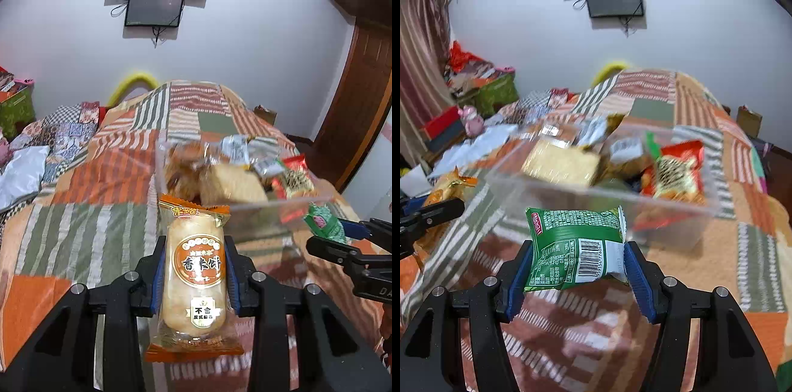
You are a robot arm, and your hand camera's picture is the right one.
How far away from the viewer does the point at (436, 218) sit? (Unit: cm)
10.9 centimetres.
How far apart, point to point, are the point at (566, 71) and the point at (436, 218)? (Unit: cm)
166.3 centimetres.
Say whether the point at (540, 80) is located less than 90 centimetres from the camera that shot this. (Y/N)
N.
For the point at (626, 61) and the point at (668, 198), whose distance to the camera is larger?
The point at (626, 61).
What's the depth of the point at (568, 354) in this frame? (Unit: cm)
11.8 centimetres.
